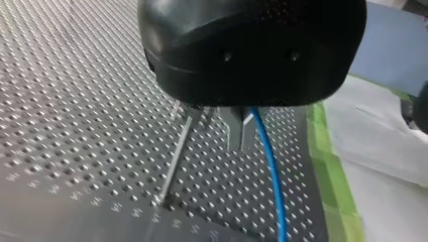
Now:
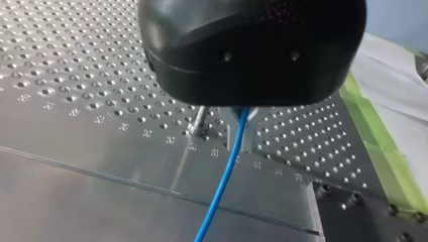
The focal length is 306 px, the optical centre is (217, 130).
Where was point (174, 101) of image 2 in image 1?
[146, 170]
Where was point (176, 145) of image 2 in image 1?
[141, 218]
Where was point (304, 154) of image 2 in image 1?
[262, 220]
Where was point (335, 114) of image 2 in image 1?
[301, 175]
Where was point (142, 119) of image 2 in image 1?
[114, 192]
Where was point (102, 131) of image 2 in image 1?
[77, 207]
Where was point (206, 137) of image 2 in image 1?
[171, 207]
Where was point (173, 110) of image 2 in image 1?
[144, 180]
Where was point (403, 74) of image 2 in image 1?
[383, 121]
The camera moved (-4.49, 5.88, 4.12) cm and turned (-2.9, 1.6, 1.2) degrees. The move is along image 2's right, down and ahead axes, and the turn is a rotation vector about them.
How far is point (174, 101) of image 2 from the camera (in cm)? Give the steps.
Same point in image 1: (146, 170)
Lens distortion: small
With the camera's turn undone = (146, 170) rotated by (2.9, -1.6, -1.2) degrees = (138, 156)
Parallax in y = 156 − 101 = 55 px
Pixels from centre = 156 − 130 = 26 px
Depth = (focal length × move down − pixels from centre × move ahead) ÷ parallax = (306 × 5.88 − 26 × 4.12) ÷ 55 = (1799.28 − 107.12) ÷ 55 = 1692.16 ÷ 55 = 30.8 cm
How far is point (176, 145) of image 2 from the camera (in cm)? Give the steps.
Same point in image 1: (141, 218)
Lens distortion: small
With the camera's turn undone = (141, 218) rotated by (2.9, -1.6, -1.2) degrees = (135, 204)
Parallax in y = 204 − 145 = 59 px
Pixels from centre = 204 − 130 = 74 px
Depth = (focal length × move down − pixels from centre × move ahead) ÷ parallax = (306 × 5.88 − 74 × 4.12) ÷ 59 = (1799.28 − 304.88) ÷ 59 = 1494.4 ÷ 59 = 25.3 cm
